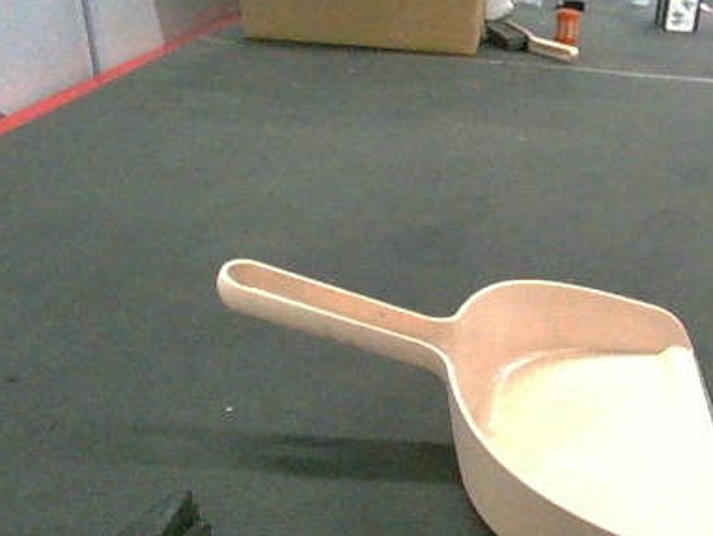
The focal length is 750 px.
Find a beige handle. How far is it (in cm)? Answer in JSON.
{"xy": [252, 288], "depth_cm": 37.2}
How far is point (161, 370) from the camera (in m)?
0.48
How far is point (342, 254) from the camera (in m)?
0.65
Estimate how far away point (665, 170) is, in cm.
90.7
